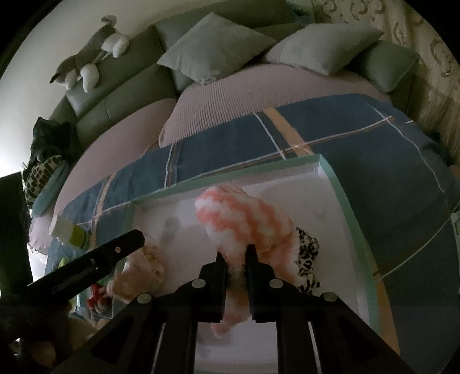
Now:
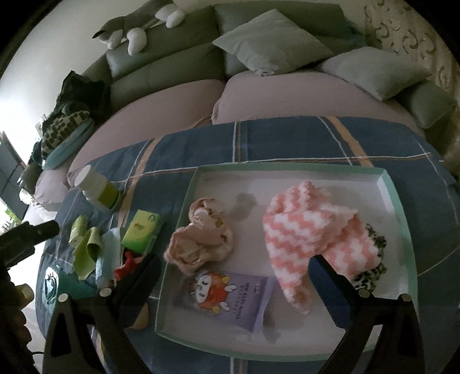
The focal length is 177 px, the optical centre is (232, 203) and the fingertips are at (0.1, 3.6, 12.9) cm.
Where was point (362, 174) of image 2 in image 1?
[295, 167]
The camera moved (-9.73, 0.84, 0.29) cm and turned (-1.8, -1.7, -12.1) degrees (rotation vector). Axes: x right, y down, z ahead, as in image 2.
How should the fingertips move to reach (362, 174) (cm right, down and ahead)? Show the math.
In image 1: (295, 167)
Lens distortion: too large to triangulate
Estimated depth ≈ 20.6 cm
Right of the camera ≈ 18.9 cm
Down from the camera ≈ -4.2 cm
Offset = (right, down, depth) − fingertips = (18.9, -4.2, 20.6) − (0.1, 3.6, 12.9) = (18.8, -7.8, 7.7) cm
Is that point where the fingertips would close? no
